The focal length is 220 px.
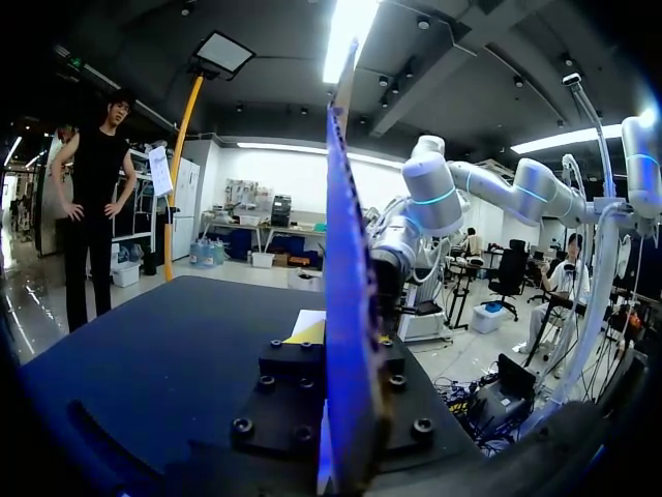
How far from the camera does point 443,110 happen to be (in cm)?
309.0

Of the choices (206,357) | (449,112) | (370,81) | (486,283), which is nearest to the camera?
(206,357)

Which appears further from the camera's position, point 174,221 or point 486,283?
point 486,283

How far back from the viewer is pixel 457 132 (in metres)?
3.72

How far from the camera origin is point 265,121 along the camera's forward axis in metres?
4.09

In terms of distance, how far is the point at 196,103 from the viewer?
3.19 metres

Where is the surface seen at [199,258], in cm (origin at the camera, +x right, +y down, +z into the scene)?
(-226.7, 26.3, 320.8)

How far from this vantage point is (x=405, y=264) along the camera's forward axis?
0.39 meters

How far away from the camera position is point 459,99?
257.8 cm

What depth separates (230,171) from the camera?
177.39 inches

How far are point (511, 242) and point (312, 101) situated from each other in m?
4.34

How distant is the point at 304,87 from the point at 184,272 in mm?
3665

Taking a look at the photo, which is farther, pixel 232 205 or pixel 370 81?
pixel 232 205

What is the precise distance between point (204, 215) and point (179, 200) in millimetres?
797

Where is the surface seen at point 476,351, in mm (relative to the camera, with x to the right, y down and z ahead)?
(1345, 1019, 1534)

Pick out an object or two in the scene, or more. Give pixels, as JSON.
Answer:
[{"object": "thin sheet", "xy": [347, 260]}]

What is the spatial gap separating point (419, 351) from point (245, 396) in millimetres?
1791

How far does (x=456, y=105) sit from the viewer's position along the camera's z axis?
277.4 cm
